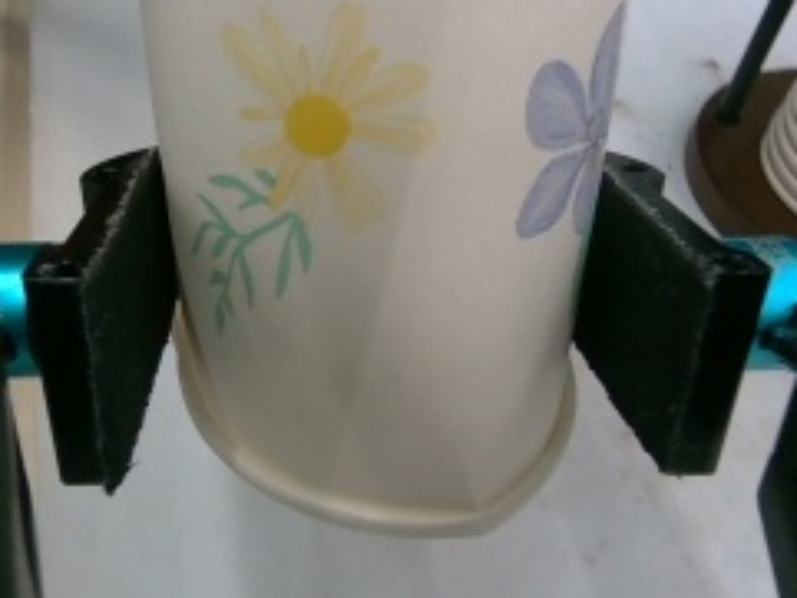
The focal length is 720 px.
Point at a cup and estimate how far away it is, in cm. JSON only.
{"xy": [352, 94], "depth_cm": 7.4}
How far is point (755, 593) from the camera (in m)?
0.156
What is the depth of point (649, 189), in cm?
9.4
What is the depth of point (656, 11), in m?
0.305
